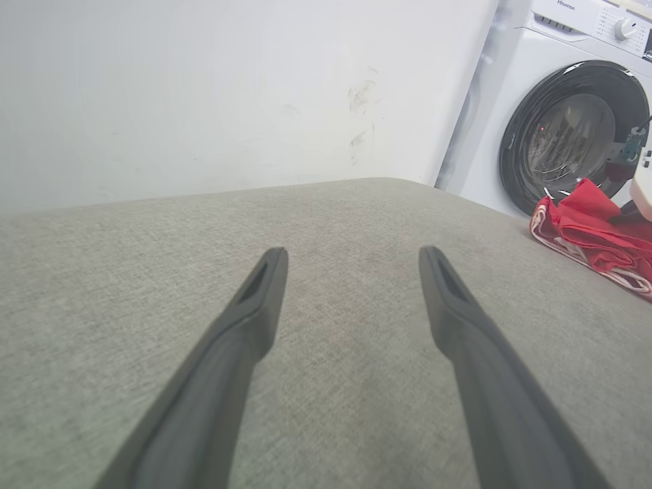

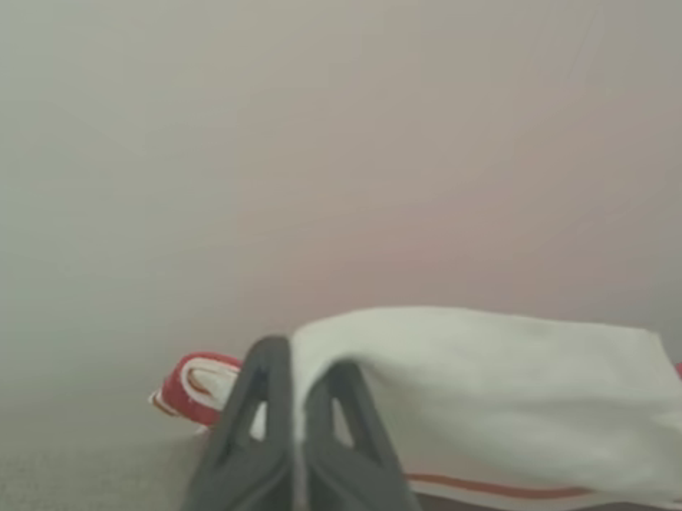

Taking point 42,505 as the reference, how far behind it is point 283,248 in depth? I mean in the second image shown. 20.2 centimetres.
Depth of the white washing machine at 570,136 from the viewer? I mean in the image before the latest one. 77.0 centimetres.
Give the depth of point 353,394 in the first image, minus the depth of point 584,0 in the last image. -30.0 centimetres.
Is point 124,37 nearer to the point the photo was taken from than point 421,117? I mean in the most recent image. Yes.
